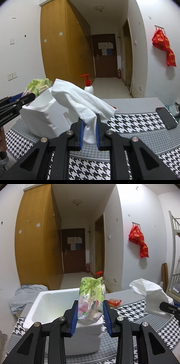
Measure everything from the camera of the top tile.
I'd like the distance from the camera to the packet @ x=37, y=86. Answer in meters. Answer: 0.18 meters
Between the pump bottle @ x=88, y=86 and the packet @ x=37, y=86, how far is it? Answer in meters. Answer: 0.24 meters
Can you tell how far the pump bottle @ x=88, y=86 is from the camera? Answer in meters. Answer: 0.38 meters
How far does the camera sit from the spot at pixel x=96, y=81? Answer in meters. Answer: 3.39 meters
Check whether the distance from the camera to the spot at pixel x=112, y=34 is below 6 meters. Reply YES or NO. Answer: YES
